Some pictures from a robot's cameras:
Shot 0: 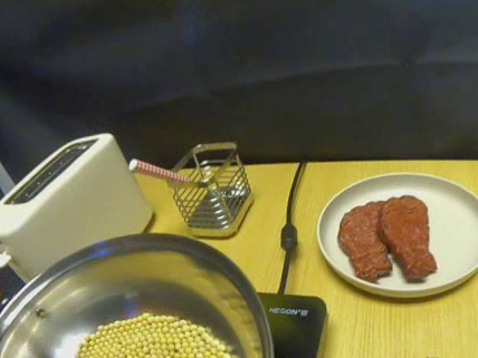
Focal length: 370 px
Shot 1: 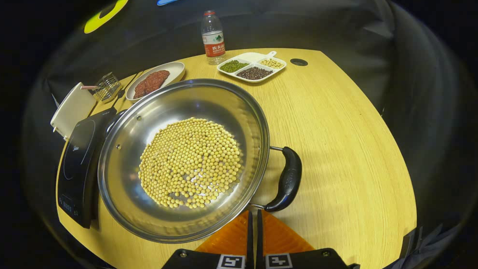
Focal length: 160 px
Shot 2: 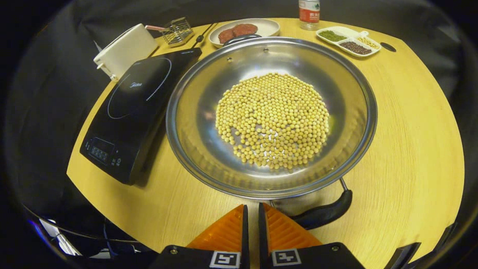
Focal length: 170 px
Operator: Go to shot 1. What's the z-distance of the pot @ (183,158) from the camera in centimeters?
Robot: 22.2
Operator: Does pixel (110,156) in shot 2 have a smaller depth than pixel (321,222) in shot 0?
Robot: yes
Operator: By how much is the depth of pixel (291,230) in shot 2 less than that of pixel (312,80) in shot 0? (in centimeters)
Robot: 42.4
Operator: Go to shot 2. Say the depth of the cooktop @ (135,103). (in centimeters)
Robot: 28.6
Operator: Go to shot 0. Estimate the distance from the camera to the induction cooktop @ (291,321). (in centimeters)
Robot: 26.7
